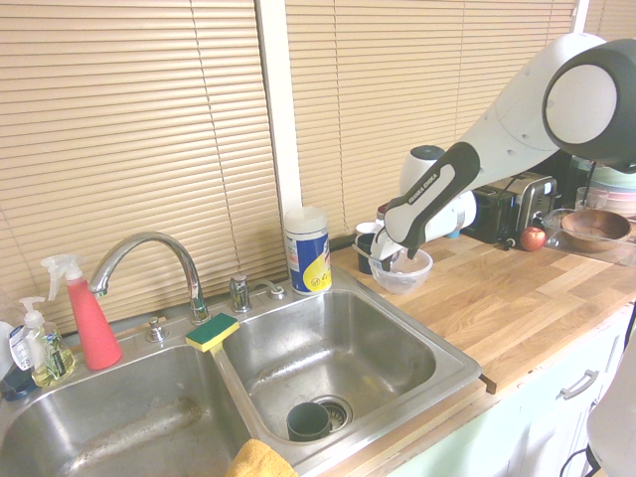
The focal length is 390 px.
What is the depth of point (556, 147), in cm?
51.7
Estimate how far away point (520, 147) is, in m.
0.518
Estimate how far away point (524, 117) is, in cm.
49.1
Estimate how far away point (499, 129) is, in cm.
52.6
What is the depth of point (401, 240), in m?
0.717
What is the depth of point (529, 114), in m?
0.484
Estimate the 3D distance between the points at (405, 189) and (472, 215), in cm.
13.9
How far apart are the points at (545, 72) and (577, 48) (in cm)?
3.6
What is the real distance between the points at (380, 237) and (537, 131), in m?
0.408
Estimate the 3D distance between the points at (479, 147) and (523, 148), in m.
0.056
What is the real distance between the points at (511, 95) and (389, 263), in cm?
51.3
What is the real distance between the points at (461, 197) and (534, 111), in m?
0.257
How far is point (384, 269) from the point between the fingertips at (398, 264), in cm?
5.0
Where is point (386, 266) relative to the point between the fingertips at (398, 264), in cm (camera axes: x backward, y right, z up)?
4.5, -4.1, -0.2
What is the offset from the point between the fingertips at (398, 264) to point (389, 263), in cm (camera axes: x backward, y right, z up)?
6.9, -3.8, 0.7
